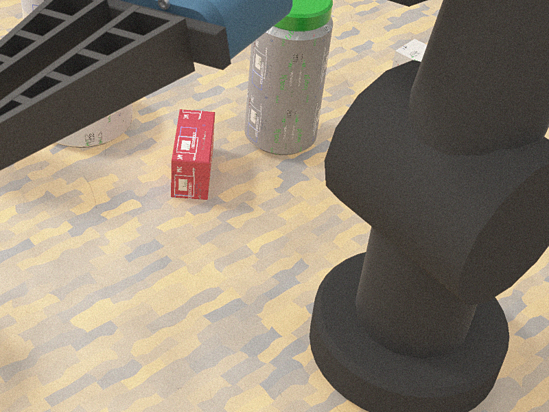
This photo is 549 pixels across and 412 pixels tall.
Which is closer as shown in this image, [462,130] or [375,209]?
[462,130]

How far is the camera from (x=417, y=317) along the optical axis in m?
0.551

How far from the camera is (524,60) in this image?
442mm

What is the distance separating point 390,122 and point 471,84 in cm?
5.8

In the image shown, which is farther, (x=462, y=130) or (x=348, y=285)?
(x=348, y=285)

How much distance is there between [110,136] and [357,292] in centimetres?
27.4

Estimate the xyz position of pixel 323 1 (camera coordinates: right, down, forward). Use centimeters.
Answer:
(3.8, -15.9, 70.2)

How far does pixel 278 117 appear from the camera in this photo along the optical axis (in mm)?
741

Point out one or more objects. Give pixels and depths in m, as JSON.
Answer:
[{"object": "jar", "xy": [289, 79], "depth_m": 0.716}, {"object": "box", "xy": [192, 154], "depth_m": 0.702}]

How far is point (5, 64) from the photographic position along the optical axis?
0.312 metres

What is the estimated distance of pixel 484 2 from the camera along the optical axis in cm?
43.8

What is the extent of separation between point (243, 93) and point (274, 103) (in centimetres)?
11.1

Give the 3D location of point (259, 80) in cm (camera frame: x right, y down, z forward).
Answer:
(-1.2, -10.1, 72.9)

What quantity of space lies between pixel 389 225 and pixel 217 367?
167 millimetres

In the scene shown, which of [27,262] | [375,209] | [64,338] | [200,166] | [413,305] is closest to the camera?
[375,209]

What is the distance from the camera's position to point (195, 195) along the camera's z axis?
2.358ft

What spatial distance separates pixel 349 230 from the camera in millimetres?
711

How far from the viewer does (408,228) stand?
0.493 metres
